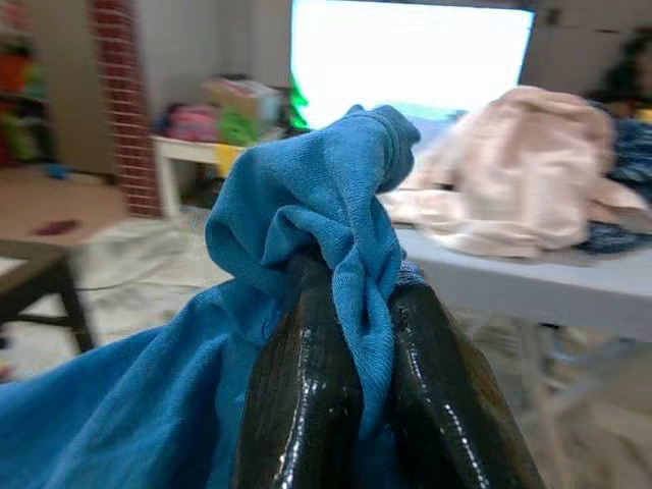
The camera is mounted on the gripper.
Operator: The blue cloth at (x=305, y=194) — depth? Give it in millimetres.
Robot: 85 millimetres
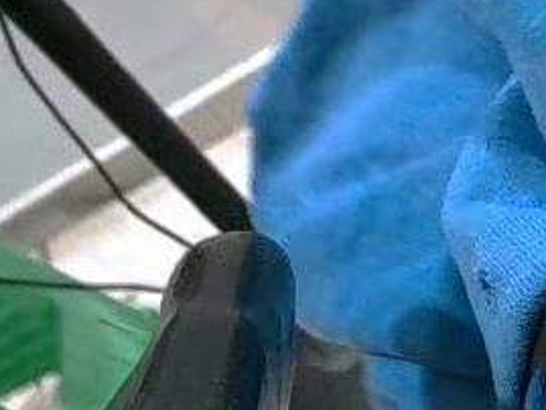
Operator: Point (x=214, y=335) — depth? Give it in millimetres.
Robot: 73 millimetres
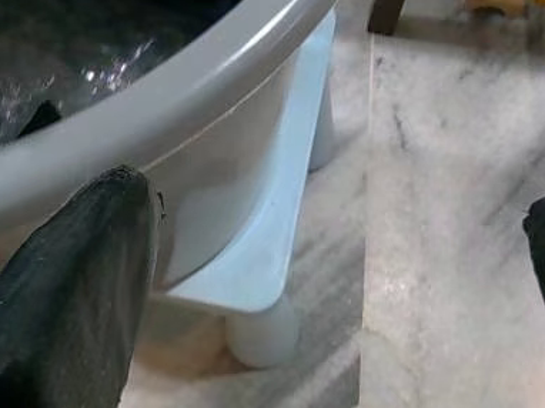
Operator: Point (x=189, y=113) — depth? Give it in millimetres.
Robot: 134 millimetres
